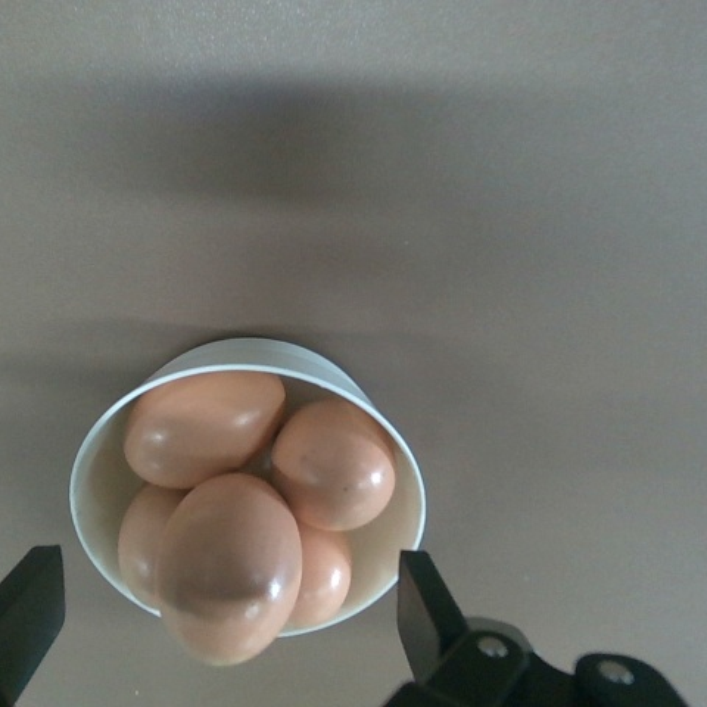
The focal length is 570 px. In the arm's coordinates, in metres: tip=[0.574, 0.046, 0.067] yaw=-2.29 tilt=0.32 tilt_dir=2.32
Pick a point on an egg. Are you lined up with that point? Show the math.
Egg: at (230, 551)
Where the gripper would land: (237, 563)
Error right in the image ≈ -0.003 m
Error up in the image ≈ 0.004 m
Image right, in the arm's axes = (cos(yaw), sin(yaw)) = (cos(-2.29), sin(-2.29)) = (-0.659, -0.752)
Image up, in the arm's axes = (-sin(yaw), cos(yaw)) = (0.752, -0.659)
Move = error right × image right + error up × image up = -0.003 × (-0.659, -0.752) + 0.004 × (0.752, -0.659) = (0.005, 0.000) m
Goal = tip + move = (0.574, 0.046) + (0.005, 0.000) = (0.579, 0.046) m
Distance to move = √(0.005² + 0.000²) = 0.005 m
Lined up (within 0.02 m)? 0.005 < 0.02, so yes
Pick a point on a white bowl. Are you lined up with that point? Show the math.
White bowl: at (105, 485)
Where the gripper would land: (237, 563)
Error right in the image ≈ -0.051 m
Error up in the image ≈ -0.003 m
Image right, in the arm's axes = (cos(yaw), sin(yaw)) = (cos(-2.29), sin(-2.29)) = (-0.659, -0.752)
Image up, in the arm's axes = (-sin(yaw), cos(yaw)) = (0.752, -0.659)
Move = error right × image right + error up × image up = -0.051 × (-0.659, -0.752) + (-0.003) × (0.752, -0.659) = (0.031, 0.040) m
Goal = tip + move = (0.574, 0.046) + (0.031, 0.040) = (0.605, 0.086) m
Distance to move = √(0.031² + 0.040²) = 0.051 m
Lined up (within 0.02 m)? 0.051 ≥ 0.02, so no
